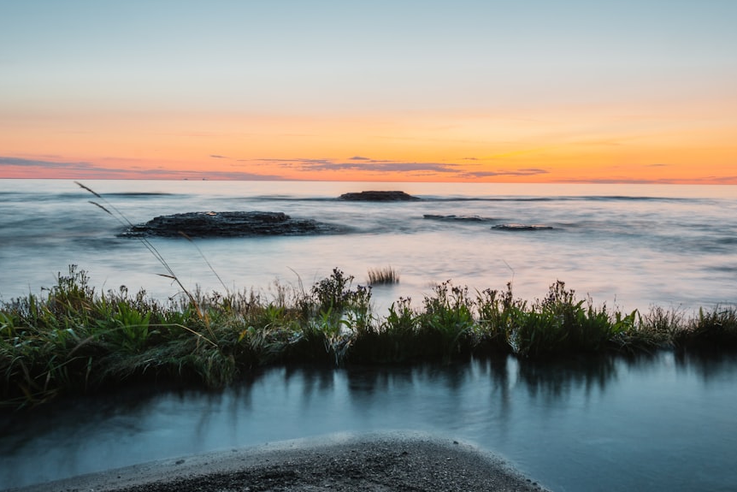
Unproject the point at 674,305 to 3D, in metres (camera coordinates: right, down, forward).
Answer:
(7.88, 1.52, 14.04)

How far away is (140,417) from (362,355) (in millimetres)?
3144

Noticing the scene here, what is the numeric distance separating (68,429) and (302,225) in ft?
83.8

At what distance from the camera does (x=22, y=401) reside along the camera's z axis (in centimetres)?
662

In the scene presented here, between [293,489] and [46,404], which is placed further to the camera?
[46,404]

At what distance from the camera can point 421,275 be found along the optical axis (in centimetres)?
1947

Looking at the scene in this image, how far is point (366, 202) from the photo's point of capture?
66127 millimetres

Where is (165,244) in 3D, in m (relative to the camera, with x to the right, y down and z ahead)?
(-9.43, -0.08, 26.33)

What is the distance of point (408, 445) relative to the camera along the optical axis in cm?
548

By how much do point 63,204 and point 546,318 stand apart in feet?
184

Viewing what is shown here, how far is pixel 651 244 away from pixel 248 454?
29.6m

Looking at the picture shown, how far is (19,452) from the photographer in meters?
5.57

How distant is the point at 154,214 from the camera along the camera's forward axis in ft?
168

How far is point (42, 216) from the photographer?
41.0 m

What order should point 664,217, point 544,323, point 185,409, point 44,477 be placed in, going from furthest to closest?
point 664,217, point 544,323, point 185,409, point 44,477

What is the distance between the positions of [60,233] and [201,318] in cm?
2863

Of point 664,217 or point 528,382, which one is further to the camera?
point 664,217

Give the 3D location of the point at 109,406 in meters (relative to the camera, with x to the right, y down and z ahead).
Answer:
(-3.00, 1.86, 6.63)

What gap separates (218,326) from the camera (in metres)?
8.24

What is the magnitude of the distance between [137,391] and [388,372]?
10.6ft

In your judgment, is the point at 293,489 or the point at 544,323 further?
the point at 544,323

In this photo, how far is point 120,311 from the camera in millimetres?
7818

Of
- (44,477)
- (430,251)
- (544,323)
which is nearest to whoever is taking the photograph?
(44,477)
